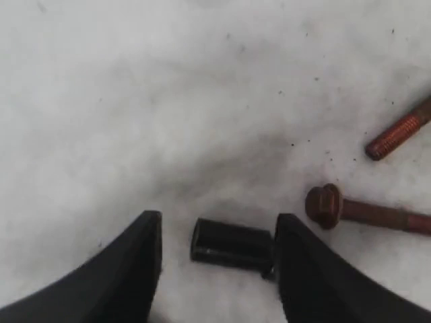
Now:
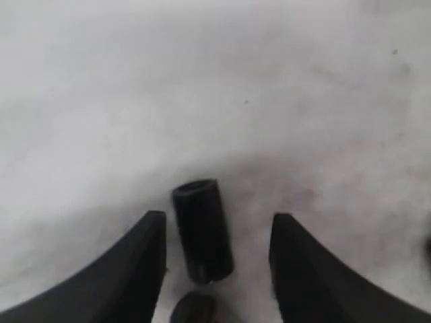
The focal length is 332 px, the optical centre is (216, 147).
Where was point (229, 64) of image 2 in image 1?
[87, 70]
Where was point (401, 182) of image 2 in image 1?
[265, 149]
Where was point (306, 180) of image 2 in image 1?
[177, 160]
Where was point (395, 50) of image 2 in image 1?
[236, 36]
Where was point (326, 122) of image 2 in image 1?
[186, 106]
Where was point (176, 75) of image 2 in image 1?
[40, 86]
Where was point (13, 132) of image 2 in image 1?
out of view
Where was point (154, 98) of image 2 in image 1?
[24, 109]
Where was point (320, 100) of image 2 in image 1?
[176, 89]
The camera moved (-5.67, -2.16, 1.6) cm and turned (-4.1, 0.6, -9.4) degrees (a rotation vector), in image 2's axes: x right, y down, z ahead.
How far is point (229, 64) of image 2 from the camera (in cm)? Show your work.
Same point in image 1: (87, 70)
Lens distortion: small
Corrected for the turn = (87, 70) rotated by (4.1, -0.6, 9.4) degrees = (97, 23)
Parallax in x = 97 - 229 = -132 px
Pixels from centre = 97 - 216 = -119 px
Depth = (focal length × move right - pixels from centre × move ahead) / parallax = (332 × (-5.67) - (-119) × 1.6) / (-132) = (-1882.44 - (-190.4)) / (-132) = -1692.04 / (-132) = 12.8 cm
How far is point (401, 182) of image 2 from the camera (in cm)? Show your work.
Same point in image 1: (265, 149)
Lens distortion: small
Corrected for the turn = (265, 149) rotated by (4.1, -0.6, 9.4) degrees = (262, 133)
Parallax in x = 262 - 401 = -139 px
Pixels from centre = 262 - 216 = 46 px
Depth = (focal length × move right - pixels from centre × move ahead) / parallax = (332 × (-5.67) - 46 × 1.6) / (-139) = (-1882.44 - 73.6) / (-139) = -1956.04 / (-139) = 14.1 cm
